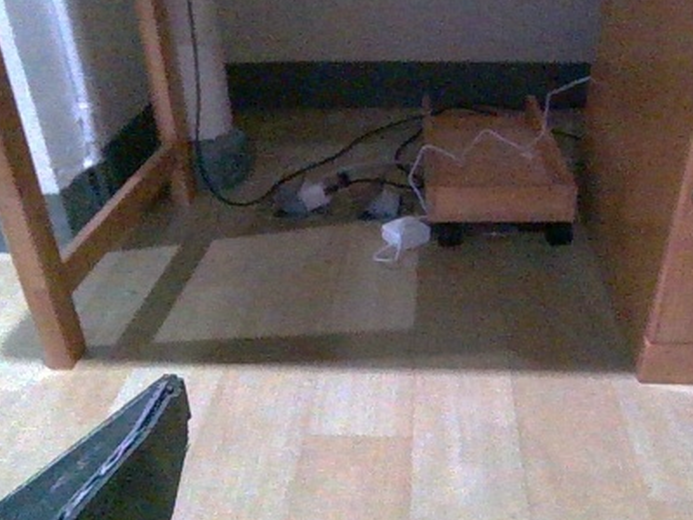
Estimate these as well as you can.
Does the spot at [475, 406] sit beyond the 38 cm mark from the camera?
Yes.

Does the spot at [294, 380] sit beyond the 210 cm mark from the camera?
No.

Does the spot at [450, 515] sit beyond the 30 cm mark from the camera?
Yes.

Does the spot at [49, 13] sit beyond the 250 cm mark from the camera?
No.

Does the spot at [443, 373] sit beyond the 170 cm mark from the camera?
No.

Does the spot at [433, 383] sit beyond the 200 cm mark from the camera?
No.

